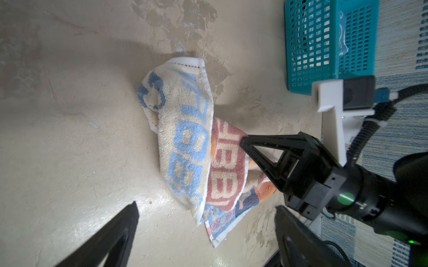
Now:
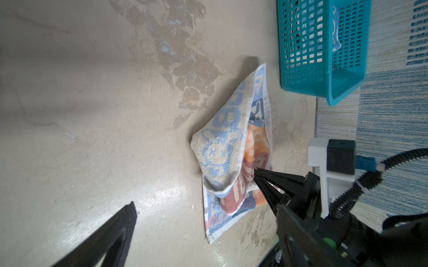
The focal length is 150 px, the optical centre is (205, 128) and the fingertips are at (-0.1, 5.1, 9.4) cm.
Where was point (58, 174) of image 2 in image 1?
[82, 160]
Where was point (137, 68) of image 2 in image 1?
[154, 66]
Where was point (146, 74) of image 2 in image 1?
[161, 72]
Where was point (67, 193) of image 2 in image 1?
[89, 178]
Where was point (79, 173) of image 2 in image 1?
[100, 160]
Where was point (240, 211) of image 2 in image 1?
[243, 210]
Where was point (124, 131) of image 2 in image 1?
[140, 124]
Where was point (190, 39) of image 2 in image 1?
[202, 41]
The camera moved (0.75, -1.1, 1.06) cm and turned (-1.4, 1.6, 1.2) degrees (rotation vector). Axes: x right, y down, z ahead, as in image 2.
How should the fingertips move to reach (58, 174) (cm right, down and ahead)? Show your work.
Same point in image 1: (82, 160)
Lens distortion: small
With the camera's turn undone = (82, 160) rotated by (1.4, -1.6, -1.2) degrees = (76, 160)
Disparity in x = 76 - 58 = 18 px
Pixels from centre = 76 - 205 = -129 px
Depth = (focal length * move right - pixels from centre * move ahead) / disparity = (150 * 0.75 - (-129) * 1.06) / 18 = (112.5 - (-136.74)) / 18 = 249.24 / 18 = 13.8 cm
Right of the camera: about -13.6 cm
Down from the camera: about 4.0 cm
Offset = (right, down, depth) - fingertips = (-13.6, 4.0, 13.8) - (-0.1, 5.1, 9.4) = (-13.5, -1.1, 4.4) cm
If I closed now, would that point be between the fingertips? no
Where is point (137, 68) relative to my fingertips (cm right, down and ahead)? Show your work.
Same point in image 1: (154, 66)
Lens distortion: small
With the camera's turn undone = (154, 66) rotated by (1.4, -1.6, -1.2) degrees = (147, 62)
Disparity in x = 147 - 137 = 10 px
Pixels from centre = 147 - 205 = -58 px
Depth = (focal length * move right - pixels from centre * move ahead) / disparity = (150 * 0.75 - (-58) * 1.06) / 10 = (112.5 - (-61.48)) / 10 = 173.98 / 10 = 17.4 cm
Right of the camera: about -7.9 cm
Down from the camera: about -6.5 cm
Offset = (right, down, depth) - fingertips = (-7.9, -6.5, 17.4) - (-0.1, 5.1, 9.4) = (-7.8, -11.6, 8.0) cm
If I closed now, would that point be between the fingertips? no
